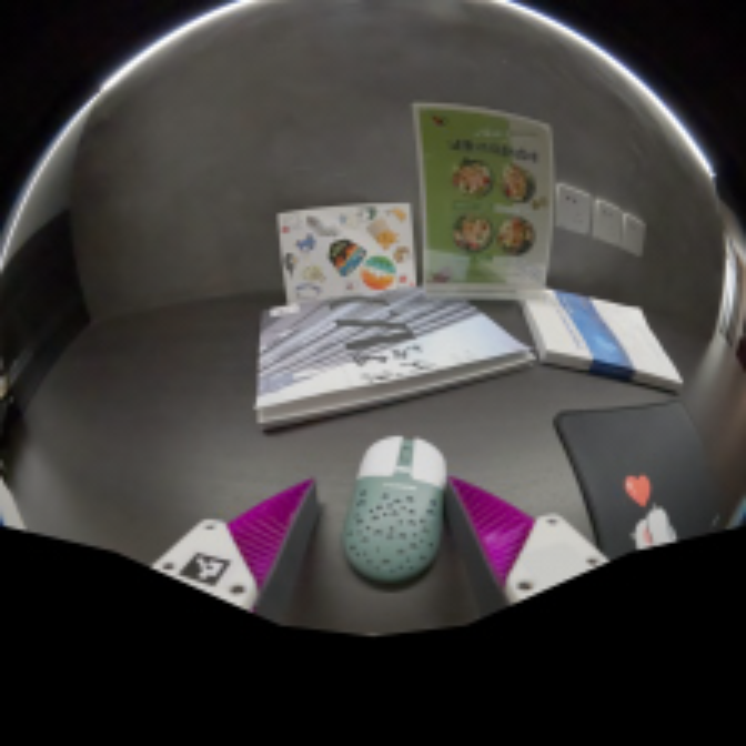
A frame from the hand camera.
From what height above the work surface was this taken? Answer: About 193 millimetres.
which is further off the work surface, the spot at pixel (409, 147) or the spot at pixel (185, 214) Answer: The spot at pixel (409, 147).
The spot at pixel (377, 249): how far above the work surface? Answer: About 79 millimetres.
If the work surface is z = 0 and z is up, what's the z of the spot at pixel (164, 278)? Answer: About 65 millimetres.
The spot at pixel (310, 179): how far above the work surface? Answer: About 200 millimetres.
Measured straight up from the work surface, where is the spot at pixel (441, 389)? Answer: About 0 millimetres.
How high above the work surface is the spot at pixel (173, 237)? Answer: About 146 millimetres.
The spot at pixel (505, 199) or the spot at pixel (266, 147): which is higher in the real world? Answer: The spot at pixel (266, 147).
